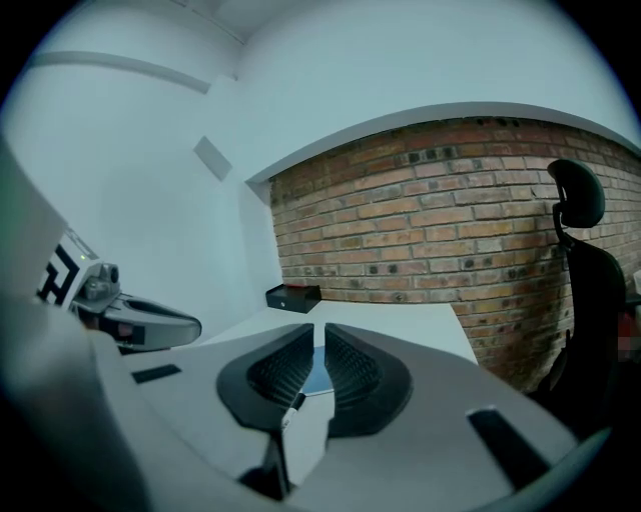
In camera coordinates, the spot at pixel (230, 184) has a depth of 676 mm.
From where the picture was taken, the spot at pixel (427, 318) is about 415 mm away.
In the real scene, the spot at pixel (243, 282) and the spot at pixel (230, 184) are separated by 506 mm, point to point.
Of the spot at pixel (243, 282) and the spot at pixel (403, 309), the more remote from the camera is the spot at pixel (243, 282).
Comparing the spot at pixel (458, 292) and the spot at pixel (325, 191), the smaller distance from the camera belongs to the spot at pixel (458, 292).
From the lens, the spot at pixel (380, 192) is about 540 mm away.
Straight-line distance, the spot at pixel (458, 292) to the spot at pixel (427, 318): 179 mm.
